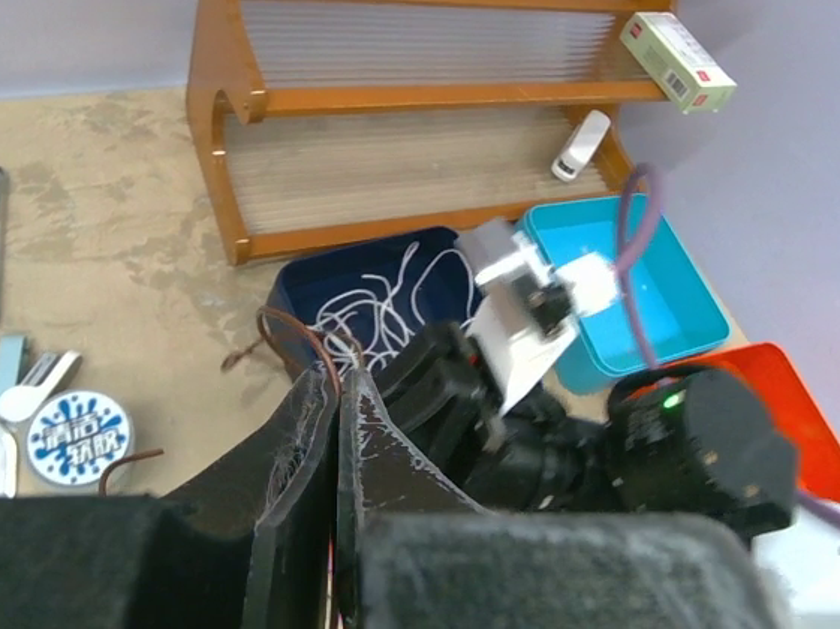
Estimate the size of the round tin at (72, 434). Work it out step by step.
Real size ≈ 5.5 cm
Edge pixels: (41, 407), (107, 466)
Size in the image = √((107 - 41)² + (466 - 407)²) = 89 px
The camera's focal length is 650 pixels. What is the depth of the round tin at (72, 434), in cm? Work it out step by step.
Depth = focal length · real size / size in the image = 650 · 5.5 / 89 = 40.2 cm
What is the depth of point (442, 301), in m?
0.618
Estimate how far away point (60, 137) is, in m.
0.575
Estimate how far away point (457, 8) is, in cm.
62.0
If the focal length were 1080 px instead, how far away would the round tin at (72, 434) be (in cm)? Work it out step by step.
Depth = focal length · real size / size in the image = 1080 · 5.5 / 89 = 66.7 cm
